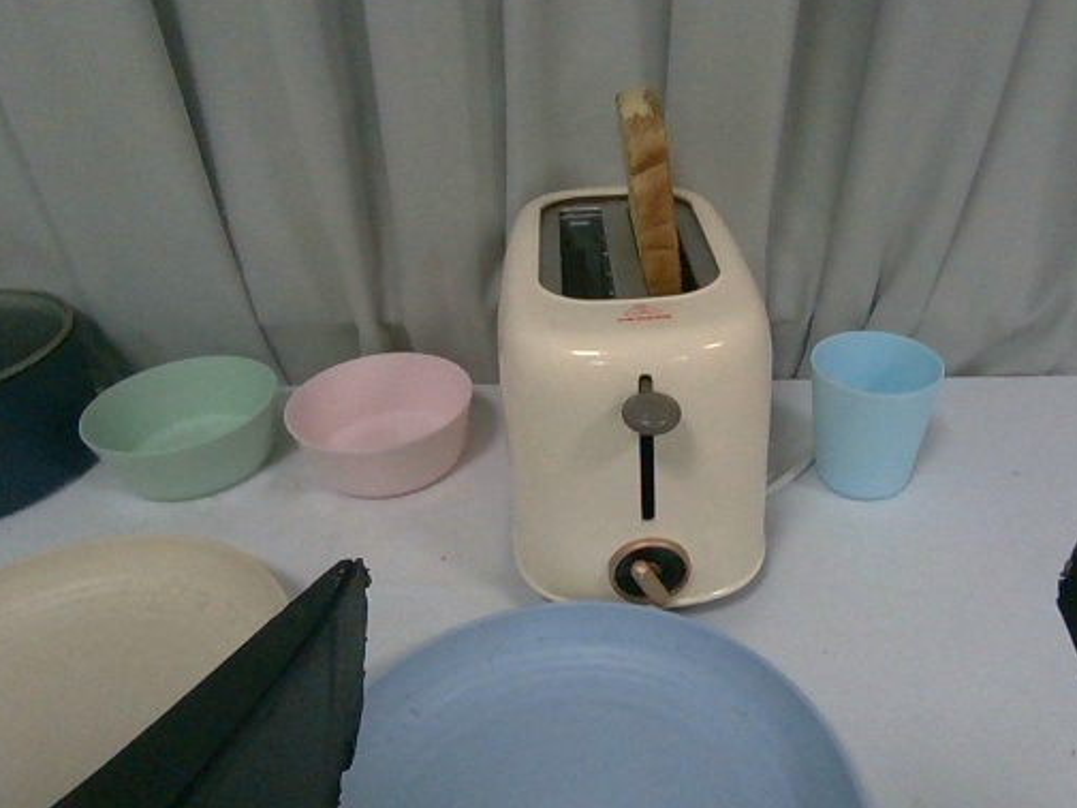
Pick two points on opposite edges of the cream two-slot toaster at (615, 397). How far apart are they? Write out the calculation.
True span ≈ 12.3 cm
Edge pixels: (503, 397), (770, 397)
Apparent span = 770 − 503 = 267 px
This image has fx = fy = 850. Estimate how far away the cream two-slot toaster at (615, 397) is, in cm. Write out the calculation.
Distance = focal length × true span / apparent span = 850 × 12.3 / 267 = 39.2 cm
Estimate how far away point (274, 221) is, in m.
0.56
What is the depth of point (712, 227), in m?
0.49
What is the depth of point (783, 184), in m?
0.55
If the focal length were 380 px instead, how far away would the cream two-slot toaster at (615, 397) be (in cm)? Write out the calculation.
Distance = focal length × true span / apparent span = 380 × 12.3 / 267 = 17.5 cm
